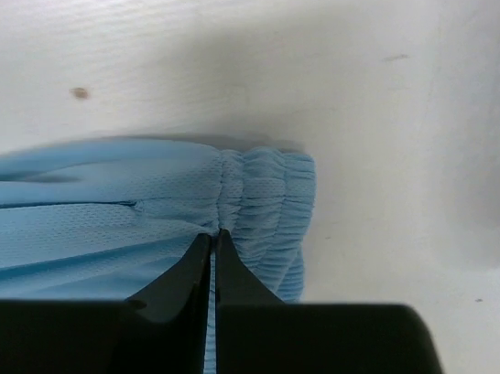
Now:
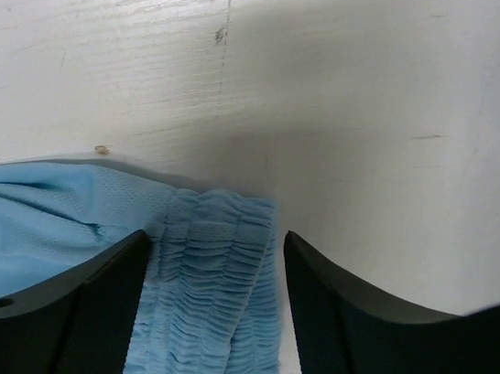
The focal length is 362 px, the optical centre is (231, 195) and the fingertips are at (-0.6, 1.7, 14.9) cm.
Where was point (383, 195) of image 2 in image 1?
[359, 120]
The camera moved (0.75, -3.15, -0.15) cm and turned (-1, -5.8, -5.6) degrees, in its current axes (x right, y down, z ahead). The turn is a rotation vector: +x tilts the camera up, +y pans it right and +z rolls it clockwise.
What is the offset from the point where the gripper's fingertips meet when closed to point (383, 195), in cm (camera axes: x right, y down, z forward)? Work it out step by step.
Match in image 1: (359, 120)
Lens distortion: small
Corrected for the turn = (359, 120) rotated by (1, 5.8, 5.6) degrees = (410, 125)
Parallax in y = 125 - 195 = -70 px
Pixels from centre = 125 - 195 = -70 px
Depth = (focal length * move down - pixels from centre * move ahead) / parallax = (362 * (-3.15) - (-70) * (-0.15)) / (-70) = (-1140.3 - 10.5) / (-70) = -1150.8 / (-70) = 16.4 cm
Right of the camera = (x - centre x) * depth / focal length = (383 - 231) * 16.4 / 362 = 6.9 cm
Down from the camera = (y - centre y) * depth / focal length = (195 - 195) * 16.4 / 362 = 0.0 cm
Offset = (right, down, depth) - fingertips = (6.9, 0.0, 16.4) - (-0.6, 1.7, 14.9) = (7.5, -1.7, 1.5) cm
If I closed now, would that point be between the fingertips? no
